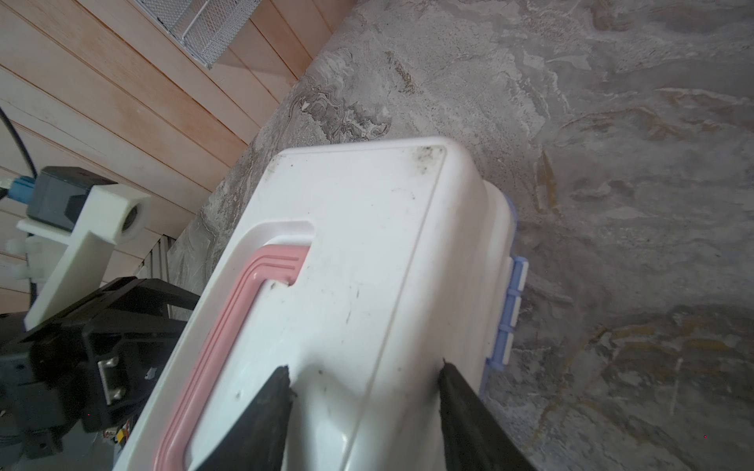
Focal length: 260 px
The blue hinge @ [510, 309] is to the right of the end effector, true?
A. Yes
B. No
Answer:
A.
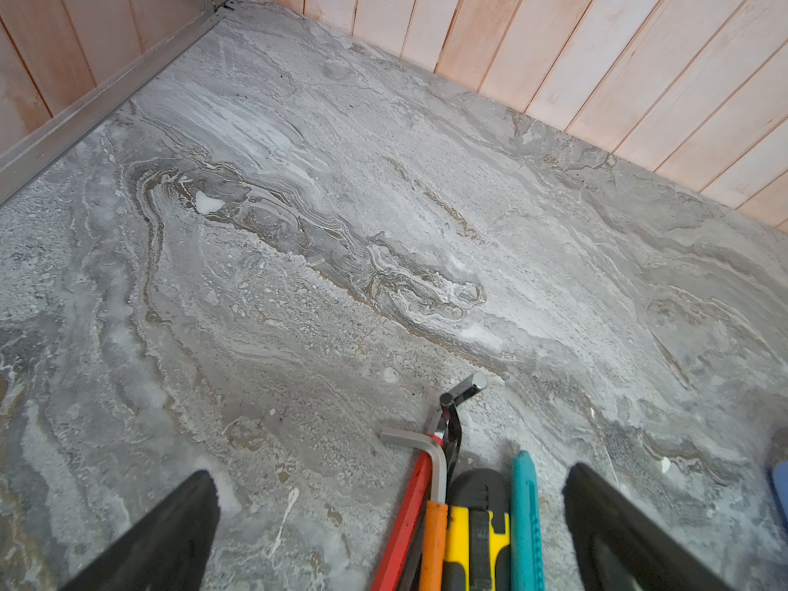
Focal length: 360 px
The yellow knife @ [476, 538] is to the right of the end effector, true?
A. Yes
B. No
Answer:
A.
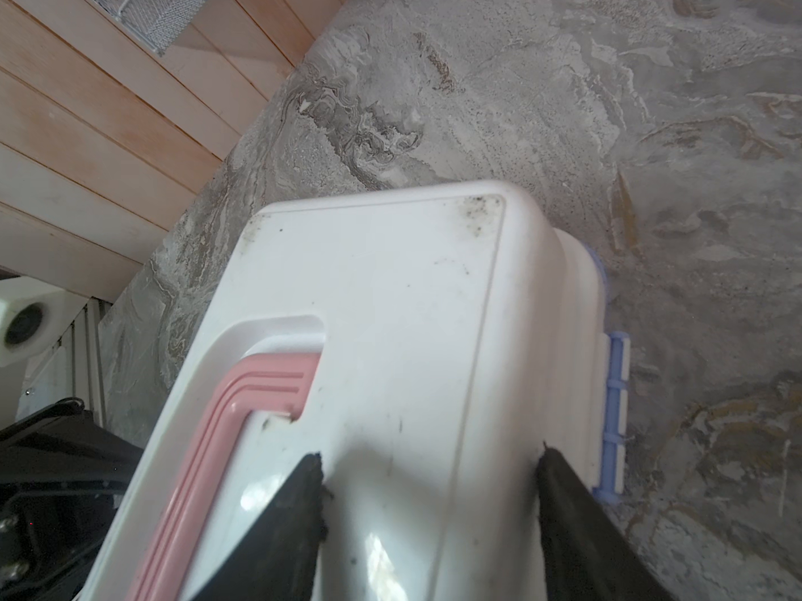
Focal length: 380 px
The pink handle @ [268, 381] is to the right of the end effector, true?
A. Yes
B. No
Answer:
B.
